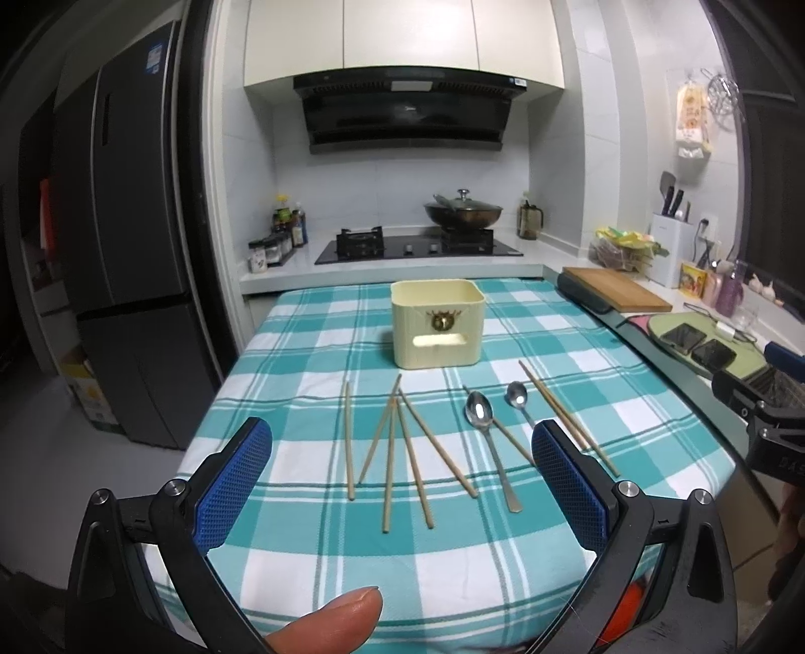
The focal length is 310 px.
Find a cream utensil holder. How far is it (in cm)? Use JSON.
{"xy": [437, 316], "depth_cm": 50.9}
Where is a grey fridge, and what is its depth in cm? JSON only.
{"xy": [144, 257], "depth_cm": 78.5}
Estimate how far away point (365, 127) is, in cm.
109.4
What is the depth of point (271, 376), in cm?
54.6
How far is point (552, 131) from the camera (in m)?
1.04
